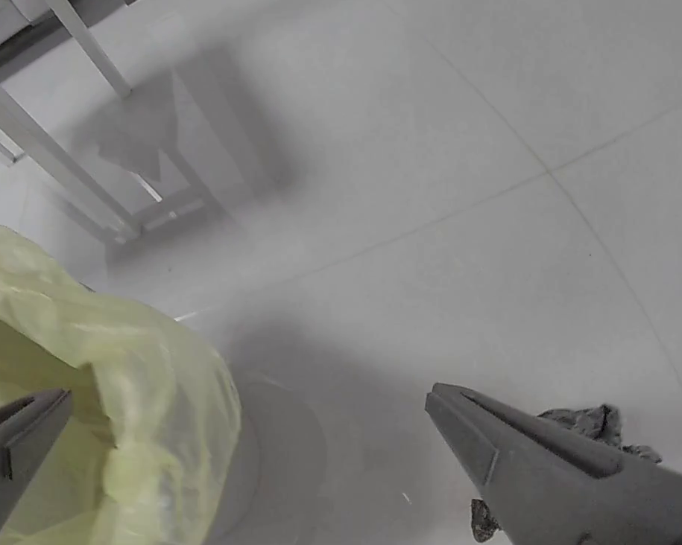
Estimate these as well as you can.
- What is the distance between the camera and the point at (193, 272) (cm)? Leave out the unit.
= 46.0
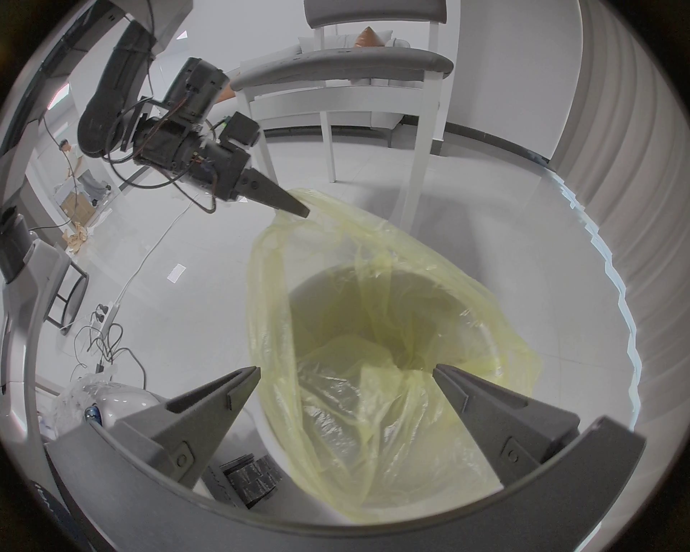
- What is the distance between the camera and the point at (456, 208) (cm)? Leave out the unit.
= 62.5
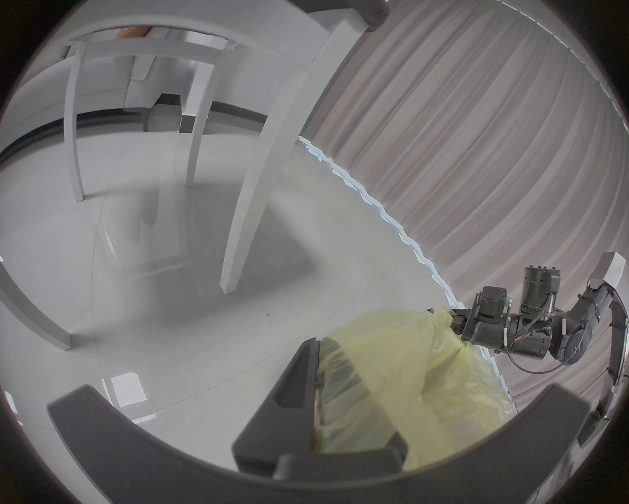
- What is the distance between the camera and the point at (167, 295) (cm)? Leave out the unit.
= 23.7
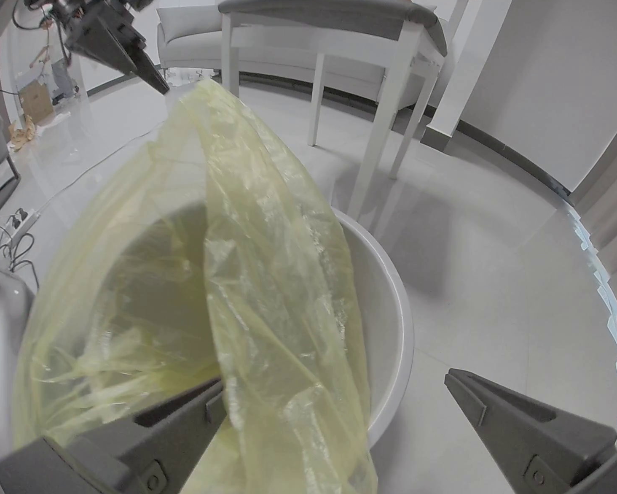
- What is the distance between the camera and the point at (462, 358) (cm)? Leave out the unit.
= 32.1
